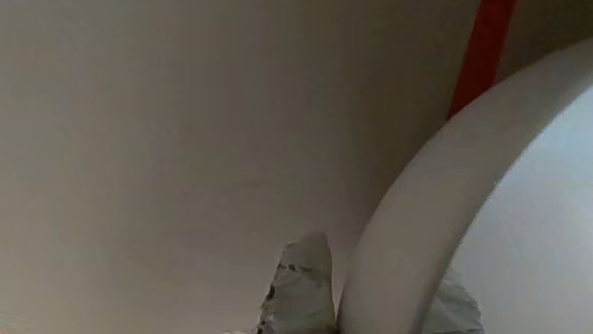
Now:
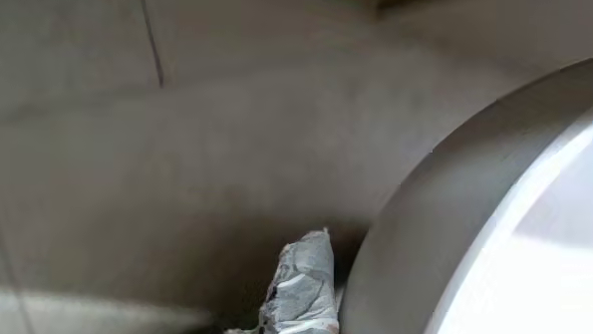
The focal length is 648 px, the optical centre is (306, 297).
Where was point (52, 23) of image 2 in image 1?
out of view
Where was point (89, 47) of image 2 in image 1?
out of view
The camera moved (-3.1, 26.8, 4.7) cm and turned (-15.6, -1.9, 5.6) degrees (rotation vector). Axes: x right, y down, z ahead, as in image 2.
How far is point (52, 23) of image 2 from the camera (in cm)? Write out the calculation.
Same point in image 1: out of view, so can't triangulate
Depth ≈ 56.4 cm
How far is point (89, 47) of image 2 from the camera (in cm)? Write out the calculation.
Same point in image 1: out of view, so can't triangulate
Depth ≈ 57.9 cm
